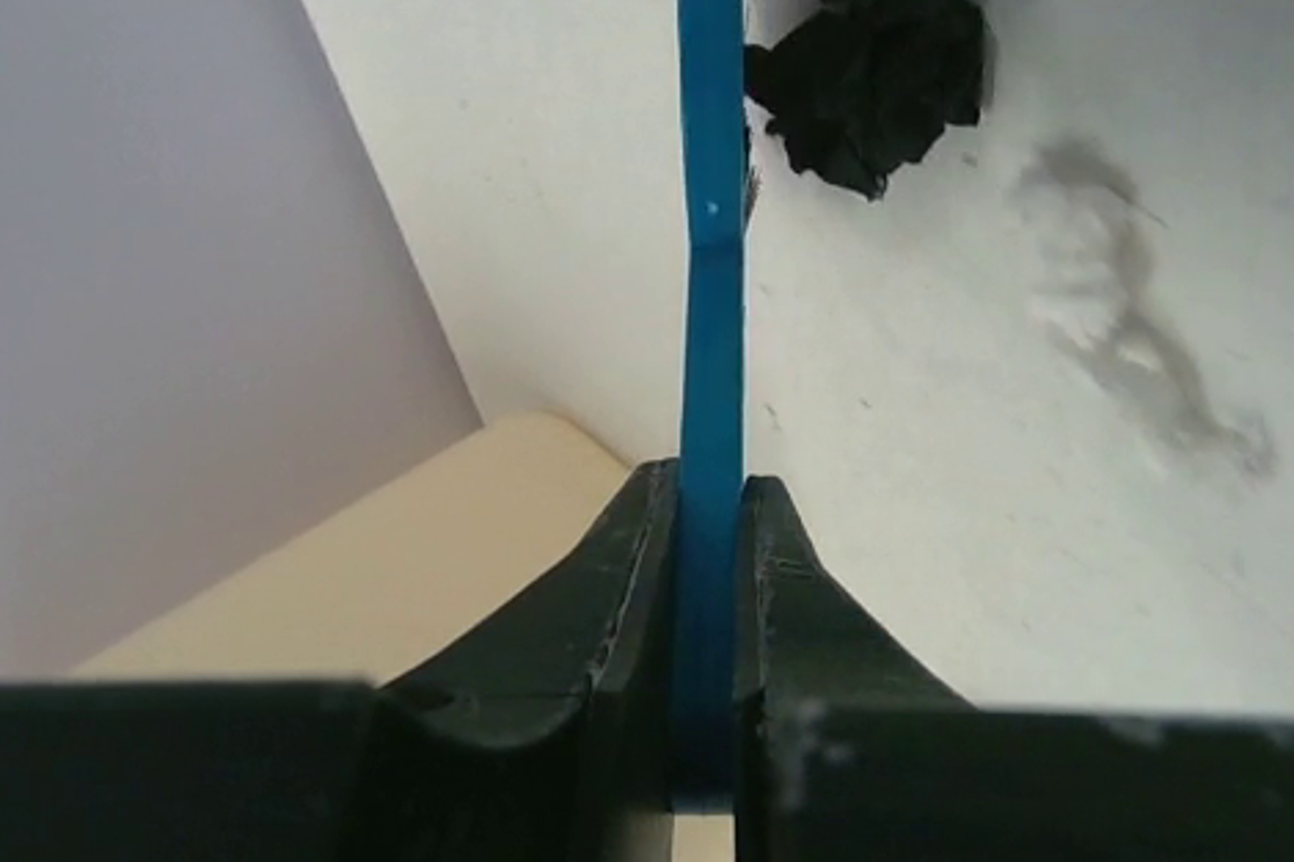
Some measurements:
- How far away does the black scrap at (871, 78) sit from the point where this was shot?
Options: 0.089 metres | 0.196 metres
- 0.196 metres
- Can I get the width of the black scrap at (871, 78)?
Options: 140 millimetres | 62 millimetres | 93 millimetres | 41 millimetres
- 41 millimetres
